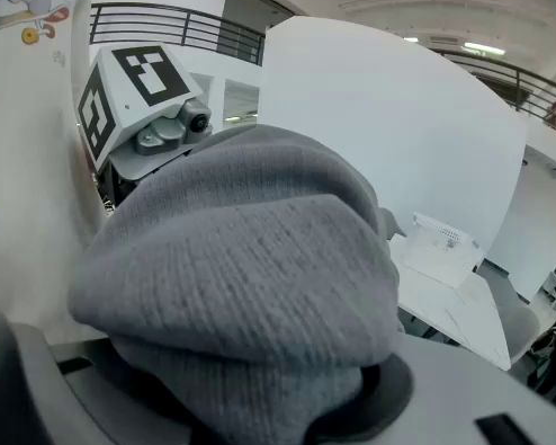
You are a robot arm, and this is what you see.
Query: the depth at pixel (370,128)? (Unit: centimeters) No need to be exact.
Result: It's about 174 centimeters away.
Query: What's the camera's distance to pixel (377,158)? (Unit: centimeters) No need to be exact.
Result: Approximately 177 centimeters.
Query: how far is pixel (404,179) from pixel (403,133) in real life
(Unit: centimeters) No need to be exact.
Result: Around 50 centimeters.
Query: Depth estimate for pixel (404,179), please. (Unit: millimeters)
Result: 1597 millimeters from the camera.
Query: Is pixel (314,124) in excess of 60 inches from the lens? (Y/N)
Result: Y
